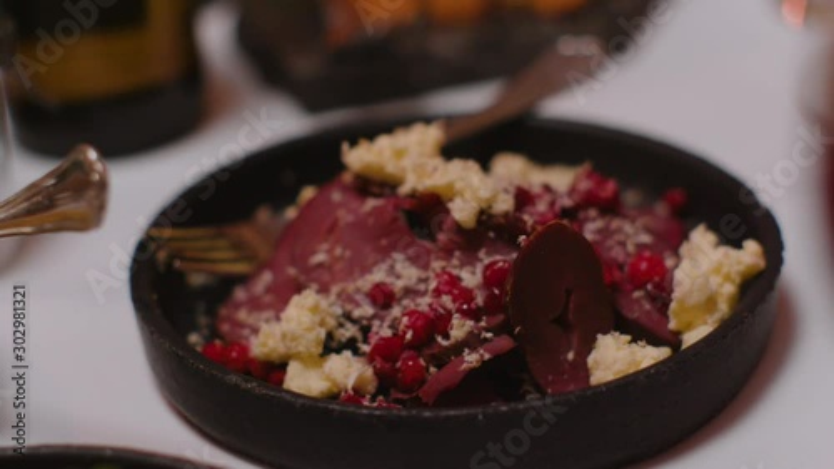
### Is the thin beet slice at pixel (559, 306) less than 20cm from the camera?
no

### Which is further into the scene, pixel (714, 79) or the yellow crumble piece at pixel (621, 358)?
pixel (714, 79)

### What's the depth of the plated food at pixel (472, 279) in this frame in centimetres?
about 50cm

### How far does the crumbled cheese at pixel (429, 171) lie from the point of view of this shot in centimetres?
about 52cm

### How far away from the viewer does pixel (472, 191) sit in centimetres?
about 50cm

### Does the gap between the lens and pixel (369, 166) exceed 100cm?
no

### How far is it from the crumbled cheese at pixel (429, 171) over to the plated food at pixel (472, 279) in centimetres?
about 4cm

